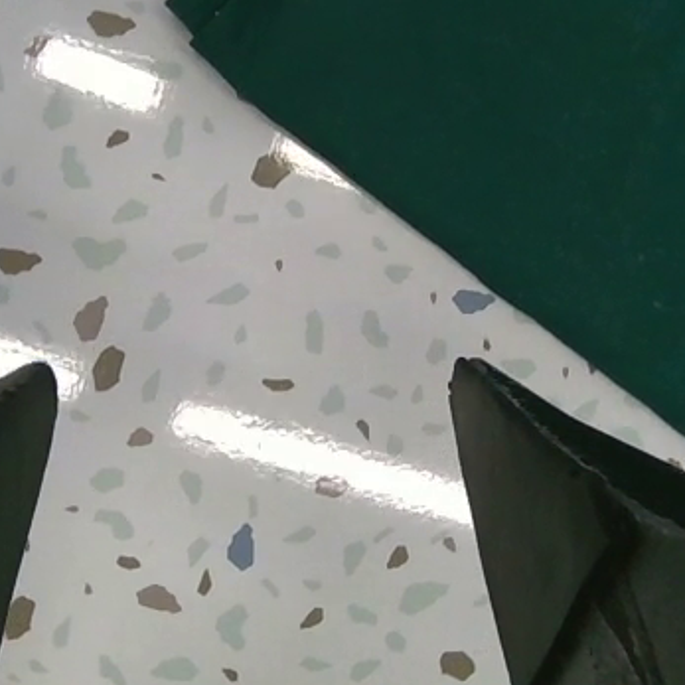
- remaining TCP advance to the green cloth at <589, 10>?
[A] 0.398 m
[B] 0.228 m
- [B] 0.228 m
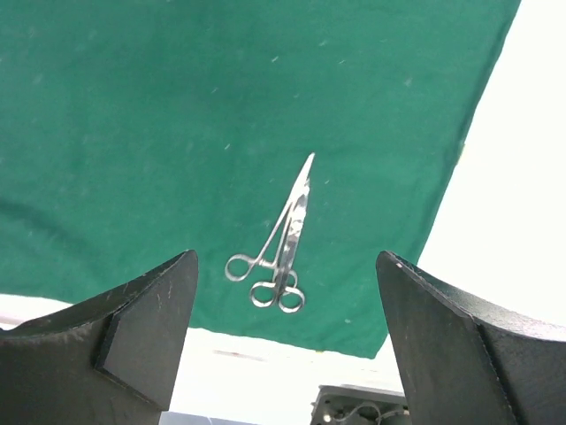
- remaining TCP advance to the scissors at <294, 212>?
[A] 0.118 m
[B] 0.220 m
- [A] 0.118 m
